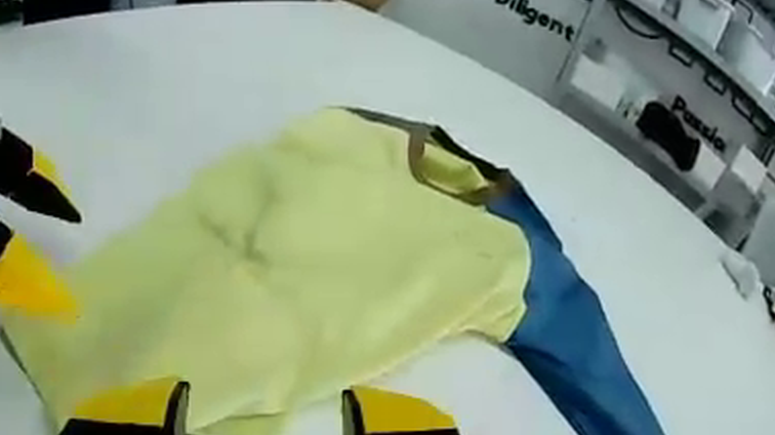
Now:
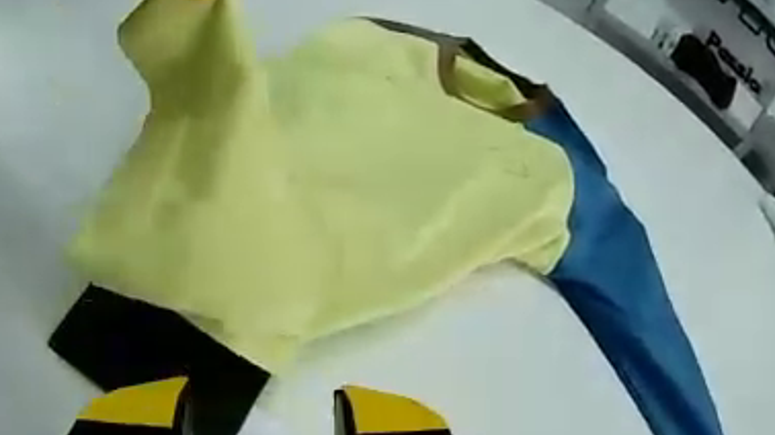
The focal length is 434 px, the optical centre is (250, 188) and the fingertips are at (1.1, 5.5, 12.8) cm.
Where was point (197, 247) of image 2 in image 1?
[177, 322]
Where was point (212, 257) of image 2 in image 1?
[191, 332]
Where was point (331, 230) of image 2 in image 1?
[306, 308]
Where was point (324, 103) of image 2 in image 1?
[300, 190]
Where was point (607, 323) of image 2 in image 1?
[561, 383]
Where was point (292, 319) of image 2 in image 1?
[269, 392]
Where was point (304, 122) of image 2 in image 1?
[280, 207]
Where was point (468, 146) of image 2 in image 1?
[433, 228]
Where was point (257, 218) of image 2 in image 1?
[235, 296]
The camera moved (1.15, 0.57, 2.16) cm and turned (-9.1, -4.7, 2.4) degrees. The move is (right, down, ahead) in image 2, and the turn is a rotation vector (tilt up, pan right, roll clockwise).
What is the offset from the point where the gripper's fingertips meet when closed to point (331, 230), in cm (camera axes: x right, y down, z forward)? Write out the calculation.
Same point in image 1: (306, 308)
Lens distortion: too large to triangulate
Estimated depth ≈ 20.9 cm
Right of the camera = (x − centre x) × depth / focal length = (331 − 250) × 20.9 / 434 = 3.9 cm
Down from the camera = (y − centre y) × depth / focal length = (230 − 188) × 20.9 / 434 = 2.0 cm
Offset = (right, down, depth) − fingertips = (3.9, 2.0, 20.9) − (1.1, 5.5, 12.8) = (2.8, -3.5, 8.1) cm
Between the fingers? no
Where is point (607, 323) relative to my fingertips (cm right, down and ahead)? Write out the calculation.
Same point in image 1: (561, 383)
Lens distortion: too large to triangulate
Estimated depth ≈ 19.1 cm
Right of the camera ≈ 22.2 cm
Down from the camera ≈ 8.3 cm
Offset = (right, down, depth) − fingertips = (22.2, 8.3, 19.1) − (1.1, 5.5, 12.8) = (21.1, 2.8, 6.3) cm
Between the fingers? no
